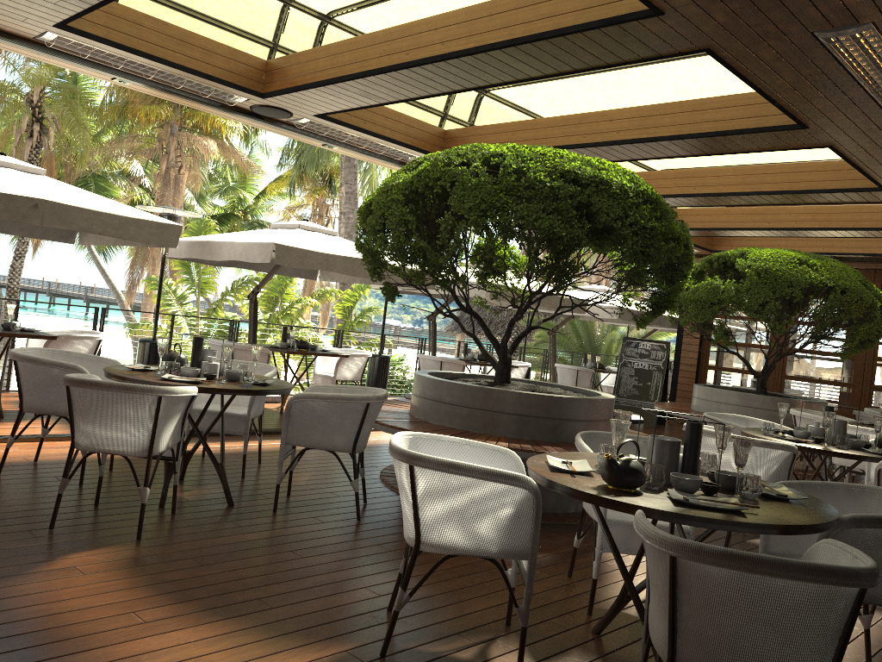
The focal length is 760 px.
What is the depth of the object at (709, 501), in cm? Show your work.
Opposite edges: (668, 494), (751, 508)
Physical span ~ 29.0 cm
Span in pixels = sqrt((751 - 668)**2 + (508 - 494)**2) = 84 px
Distance = focal length * physical span / span in pixels = 760 * 29.0 / 84 = 262.4 cm
